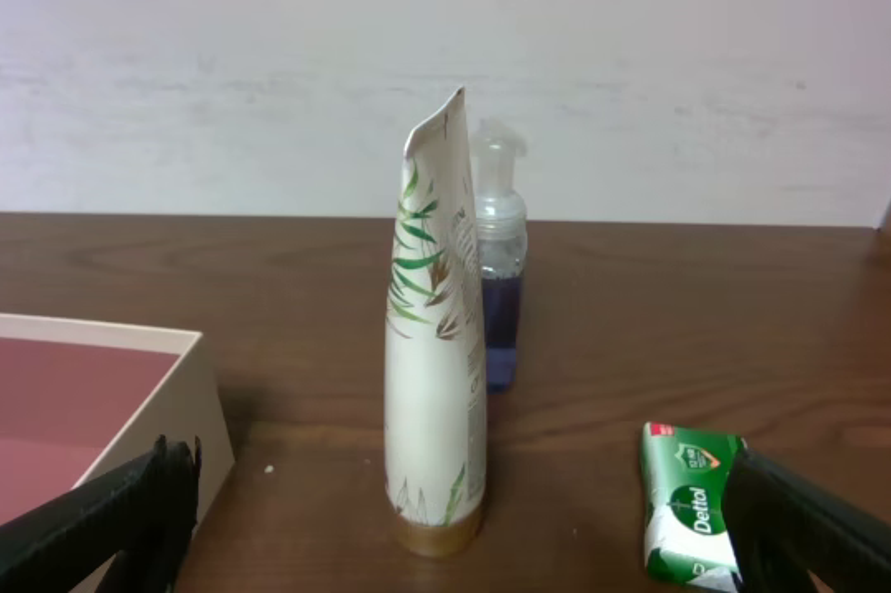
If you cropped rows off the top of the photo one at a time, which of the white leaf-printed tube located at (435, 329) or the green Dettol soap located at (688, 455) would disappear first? The white leaf-printed tube.
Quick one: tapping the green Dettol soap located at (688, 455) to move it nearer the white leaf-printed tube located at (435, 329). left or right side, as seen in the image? Right.
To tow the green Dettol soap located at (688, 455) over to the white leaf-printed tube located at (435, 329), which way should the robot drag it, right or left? Left.
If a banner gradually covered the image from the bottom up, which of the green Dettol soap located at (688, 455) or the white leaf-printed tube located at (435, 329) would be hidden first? The green Dettol soap.
